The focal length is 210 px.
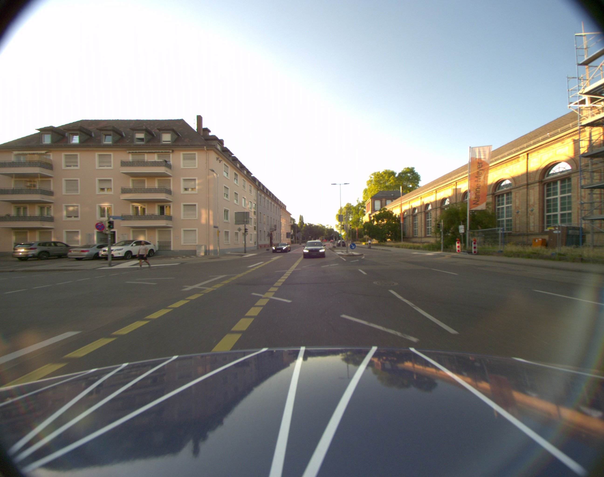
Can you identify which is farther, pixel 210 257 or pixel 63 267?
pixel 210 257

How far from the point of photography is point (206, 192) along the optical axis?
2204 cm

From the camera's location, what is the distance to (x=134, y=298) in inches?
256

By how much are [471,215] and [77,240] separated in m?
40.7

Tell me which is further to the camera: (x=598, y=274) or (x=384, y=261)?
(x=384, y=261)

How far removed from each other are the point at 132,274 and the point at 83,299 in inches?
224

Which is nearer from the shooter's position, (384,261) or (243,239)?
(384,261)

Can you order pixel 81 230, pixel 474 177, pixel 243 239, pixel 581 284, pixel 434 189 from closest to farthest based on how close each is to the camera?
pixel 581 284 < pixel 474 177 < pixel 81 230 < pixel 243 239 < pixel 434 189

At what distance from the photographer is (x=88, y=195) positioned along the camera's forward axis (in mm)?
22035

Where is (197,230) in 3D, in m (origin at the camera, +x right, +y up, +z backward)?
(-10.96, 1.10, -22.08)

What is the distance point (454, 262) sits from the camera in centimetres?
1571

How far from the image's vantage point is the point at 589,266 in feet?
37.7

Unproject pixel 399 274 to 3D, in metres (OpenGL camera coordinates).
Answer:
(4.53, -1.59, -9.97)

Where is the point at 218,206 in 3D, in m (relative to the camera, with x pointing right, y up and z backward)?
(-8.91, 3.61, -22.33)

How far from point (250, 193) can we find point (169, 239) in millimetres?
15233

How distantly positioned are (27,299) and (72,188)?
76.1 feet

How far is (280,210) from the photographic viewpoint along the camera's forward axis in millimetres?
60024

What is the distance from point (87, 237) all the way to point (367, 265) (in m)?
27.9

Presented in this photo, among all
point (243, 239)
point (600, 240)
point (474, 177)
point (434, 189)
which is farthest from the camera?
point (434, 189)

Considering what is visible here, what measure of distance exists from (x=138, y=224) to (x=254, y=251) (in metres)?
13.9

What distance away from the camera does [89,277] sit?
10.6 metres

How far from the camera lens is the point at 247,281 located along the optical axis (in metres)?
8.79

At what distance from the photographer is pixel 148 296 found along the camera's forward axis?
6.70 m
